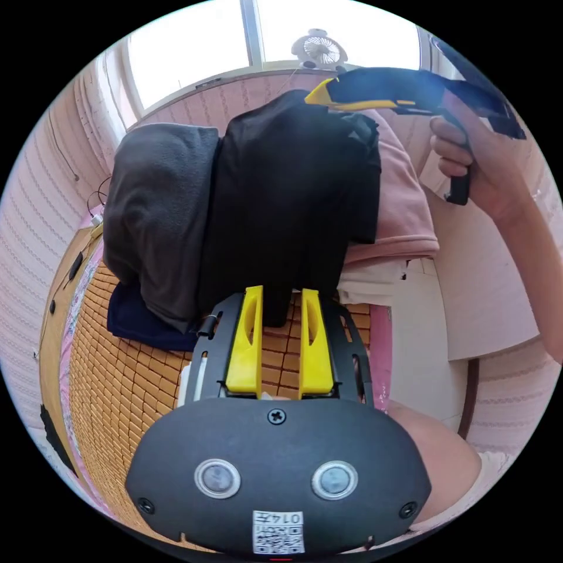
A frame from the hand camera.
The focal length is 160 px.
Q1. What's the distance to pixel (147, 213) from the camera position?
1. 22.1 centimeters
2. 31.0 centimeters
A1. 1. 22.1 centimeters

